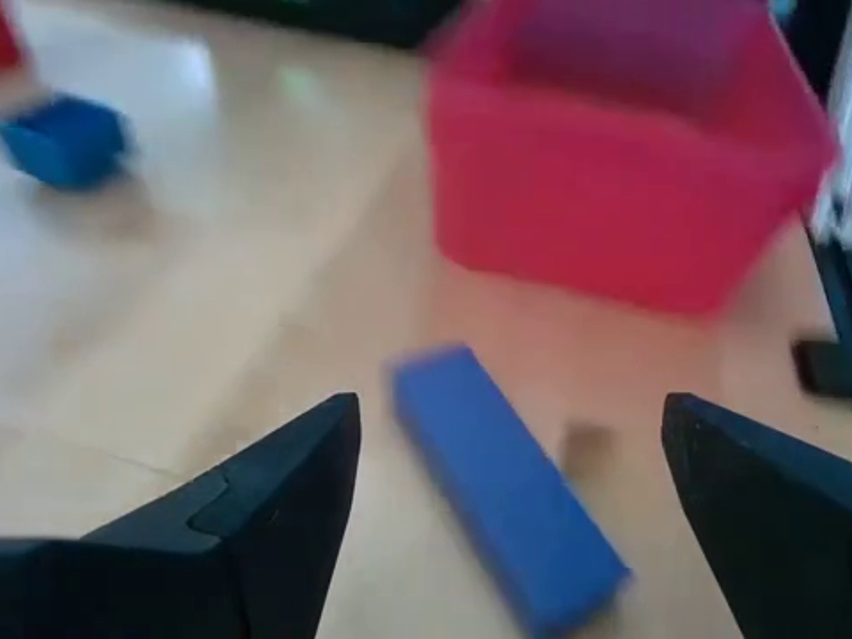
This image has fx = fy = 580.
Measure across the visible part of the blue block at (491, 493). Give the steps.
Physical size ≈ 2.7 cm
Opposite edges: (460, 516), (545, 456)
Size in pixels = sqrt((545 - 460)^2 + (516 - 456)^2) = 104 px
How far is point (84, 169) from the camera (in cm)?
21.7
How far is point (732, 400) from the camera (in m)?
0.189
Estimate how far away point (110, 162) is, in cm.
22.9
